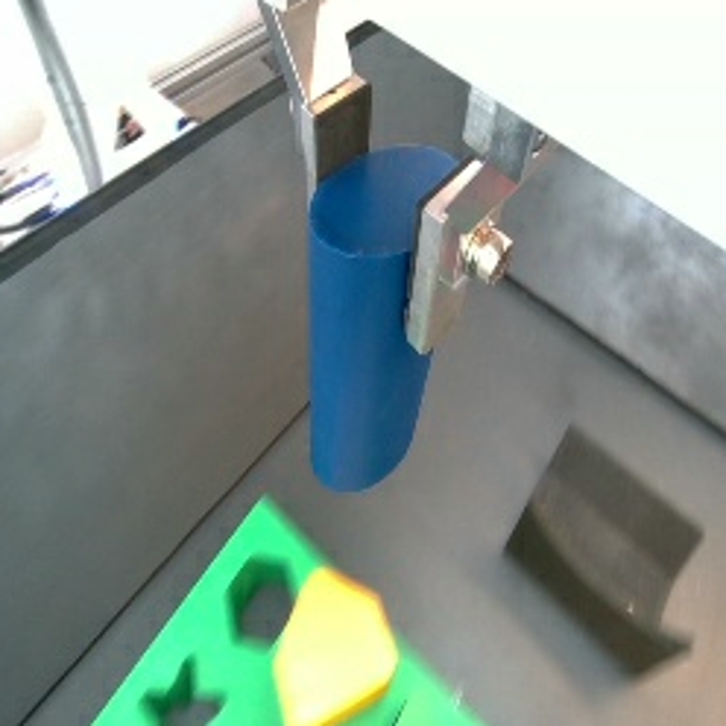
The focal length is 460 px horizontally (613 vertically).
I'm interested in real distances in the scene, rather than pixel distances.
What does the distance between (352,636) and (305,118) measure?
0.227 meters

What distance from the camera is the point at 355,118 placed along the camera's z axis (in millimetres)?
144

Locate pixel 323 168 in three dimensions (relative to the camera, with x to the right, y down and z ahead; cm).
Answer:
(-1.2, -4.6, 14.3)

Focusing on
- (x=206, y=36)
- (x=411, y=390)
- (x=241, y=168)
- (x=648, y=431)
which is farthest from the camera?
(x=206, y=36)

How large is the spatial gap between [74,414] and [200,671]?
0.177m

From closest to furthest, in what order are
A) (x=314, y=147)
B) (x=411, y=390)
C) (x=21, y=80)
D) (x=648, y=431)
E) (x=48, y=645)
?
(x=314, y=147)
(x=411, y=390)
(x=48, y=645)
(x=648, y=431)
(x=21, y=80)

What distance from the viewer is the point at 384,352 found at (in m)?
0.146

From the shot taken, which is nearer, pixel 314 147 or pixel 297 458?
pixel 314 147

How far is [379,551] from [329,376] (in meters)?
0.274

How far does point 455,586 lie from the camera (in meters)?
0.390

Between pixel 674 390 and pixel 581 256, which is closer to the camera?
pixel 674 390

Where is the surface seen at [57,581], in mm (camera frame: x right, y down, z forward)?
(-236, 126, 343)

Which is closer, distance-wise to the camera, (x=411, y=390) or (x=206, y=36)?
(x=411, y=390)

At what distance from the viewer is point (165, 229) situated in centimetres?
38.8

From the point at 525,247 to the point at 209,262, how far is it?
1.190 feet

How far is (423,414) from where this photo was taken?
18.63 inches

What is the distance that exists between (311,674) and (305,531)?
5.90 inches

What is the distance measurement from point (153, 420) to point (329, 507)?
0.164 meters

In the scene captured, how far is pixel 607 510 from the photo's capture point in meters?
0.413

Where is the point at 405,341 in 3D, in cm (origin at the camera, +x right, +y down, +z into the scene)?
(1.3, -0.5, 14.7)

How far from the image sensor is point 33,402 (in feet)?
1.096

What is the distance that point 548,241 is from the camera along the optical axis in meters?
0.537

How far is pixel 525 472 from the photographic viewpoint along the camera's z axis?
1.454 ft
